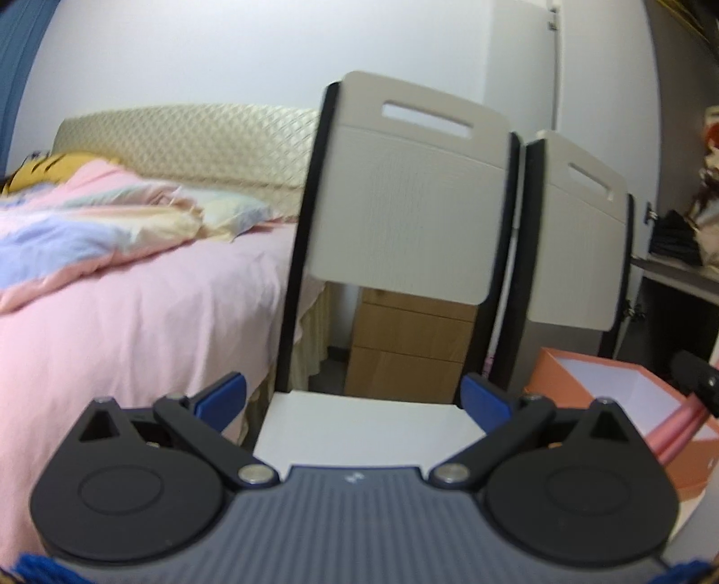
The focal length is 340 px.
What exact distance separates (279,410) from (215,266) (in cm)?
22.8

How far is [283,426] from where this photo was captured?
412 millimetres

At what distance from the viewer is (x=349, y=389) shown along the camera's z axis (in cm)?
107.3

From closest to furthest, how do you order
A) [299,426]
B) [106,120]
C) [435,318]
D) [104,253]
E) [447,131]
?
[104,253]
[299,426]
[447,131]
[435,318]
[106,120]

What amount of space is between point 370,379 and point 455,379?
0.953ft

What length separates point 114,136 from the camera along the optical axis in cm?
115.3

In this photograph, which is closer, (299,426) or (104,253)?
(104,253)

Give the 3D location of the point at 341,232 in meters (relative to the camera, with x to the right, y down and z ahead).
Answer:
(-0.022, -0.096, 0.475)

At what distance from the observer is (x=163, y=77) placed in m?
1.182

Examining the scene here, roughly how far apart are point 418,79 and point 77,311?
1460 mm

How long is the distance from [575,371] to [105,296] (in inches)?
30.02

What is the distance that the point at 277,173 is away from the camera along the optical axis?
1202 millimetres

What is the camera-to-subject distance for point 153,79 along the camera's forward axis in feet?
3.878

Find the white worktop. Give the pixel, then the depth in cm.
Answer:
(369,427), 44.8 cm

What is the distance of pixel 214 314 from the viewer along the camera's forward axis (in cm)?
34.9

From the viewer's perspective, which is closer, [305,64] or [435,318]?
[435,318]

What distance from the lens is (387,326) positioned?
3.313 feet

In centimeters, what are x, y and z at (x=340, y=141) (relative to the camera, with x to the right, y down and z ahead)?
(-2.4, -23.2, 45.2)
